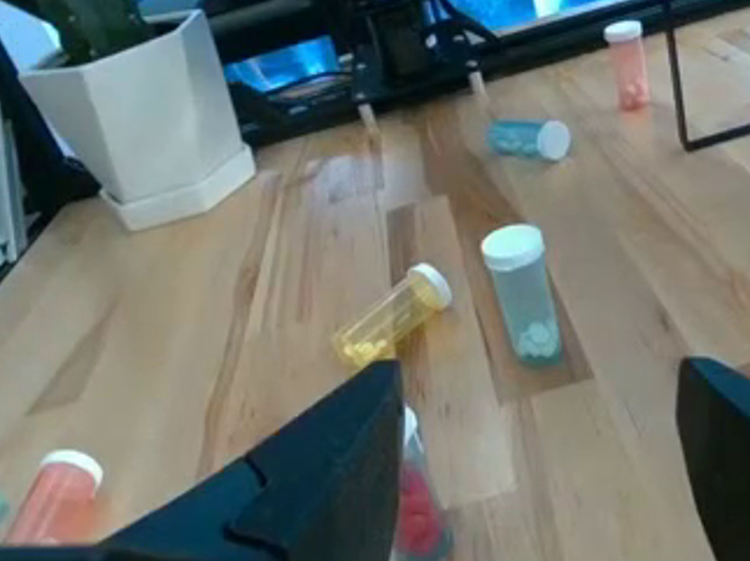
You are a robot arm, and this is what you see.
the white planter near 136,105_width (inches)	4.8
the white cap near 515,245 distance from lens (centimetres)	32.0
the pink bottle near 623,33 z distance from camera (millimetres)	573
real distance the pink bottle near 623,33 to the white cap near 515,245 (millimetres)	316
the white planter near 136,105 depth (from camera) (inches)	21.8
